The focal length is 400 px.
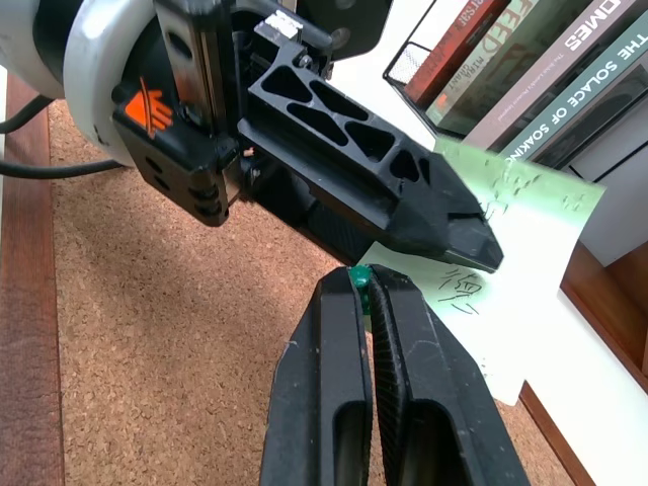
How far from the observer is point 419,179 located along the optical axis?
108 mm

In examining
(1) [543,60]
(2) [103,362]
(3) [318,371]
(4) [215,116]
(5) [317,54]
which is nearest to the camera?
(3) [318,371]

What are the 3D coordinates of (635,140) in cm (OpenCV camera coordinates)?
(41.2, -13.5, 50.9)

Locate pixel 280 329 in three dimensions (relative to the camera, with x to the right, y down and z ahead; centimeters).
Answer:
(-1.9, 4.3, 20.1)

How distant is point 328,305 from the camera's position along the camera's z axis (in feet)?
0.251

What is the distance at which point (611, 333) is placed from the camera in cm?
40.2

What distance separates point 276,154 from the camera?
10.6cm

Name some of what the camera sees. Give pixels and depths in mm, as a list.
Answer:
- note [527, 214]: 126 mm
- green-headed pushpin [356, 275]: 91 mm

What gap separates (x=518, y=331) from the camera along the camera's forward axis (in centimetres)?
11.4

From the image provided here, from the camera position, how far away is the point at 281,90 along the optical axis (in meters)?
0.111

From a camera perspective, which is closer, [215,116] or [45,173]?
[215,116]

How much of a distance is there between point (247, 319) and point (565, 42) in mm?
468

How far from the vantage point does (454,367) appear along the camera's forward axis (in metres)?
0.065

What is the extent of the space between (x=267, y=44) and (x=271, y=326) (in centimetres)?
13.3

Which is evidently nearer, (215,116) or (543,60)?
(215,116)

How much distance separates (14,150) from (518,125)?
0.487 meters

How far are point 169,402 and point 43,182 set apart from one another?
0.396ft

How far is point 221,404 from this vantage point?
161 millimetres
